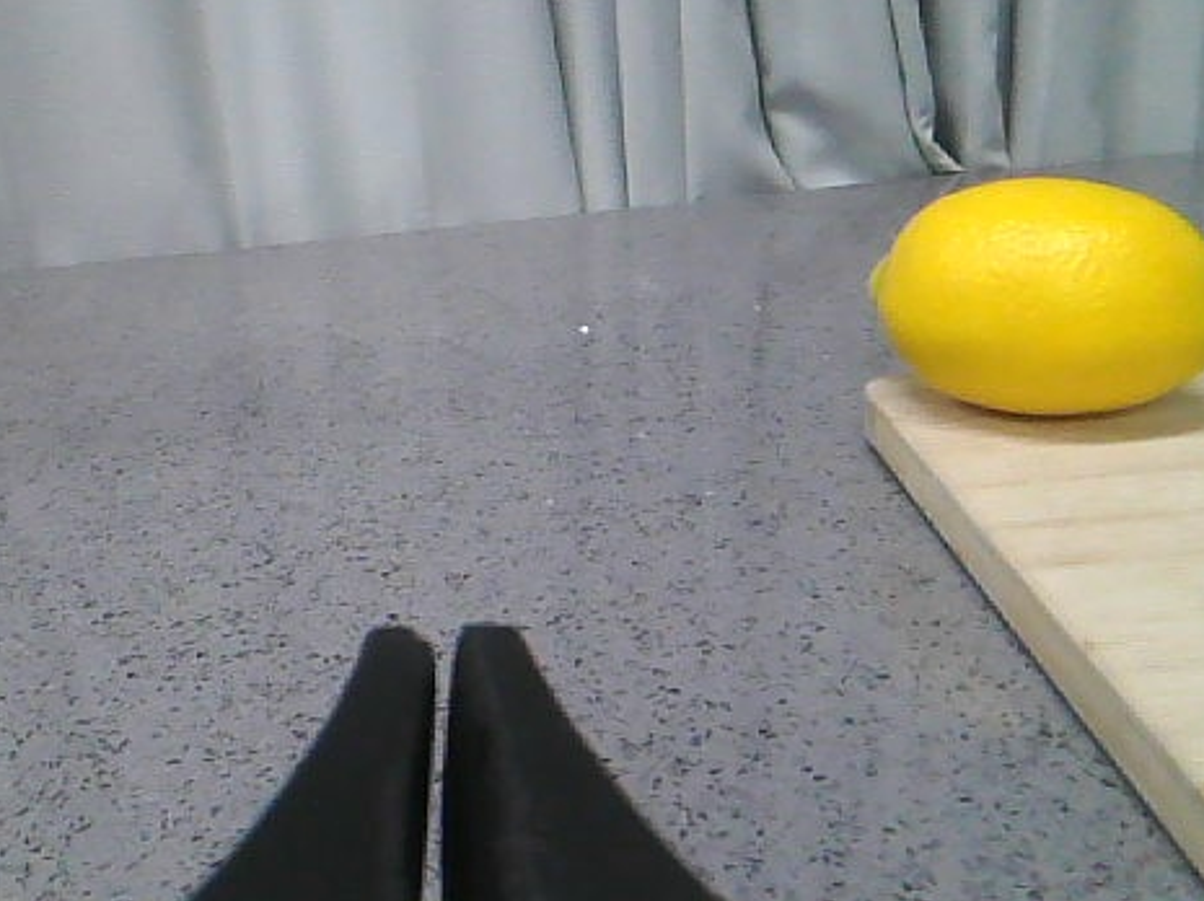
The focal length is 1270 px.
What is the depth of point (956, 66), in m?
0.670
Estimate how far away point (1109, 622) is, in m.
0.260
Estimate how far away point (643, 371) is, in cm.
47.2
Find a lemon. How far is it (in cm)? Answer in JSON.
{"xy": [1031, 296], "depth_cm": 32.2}
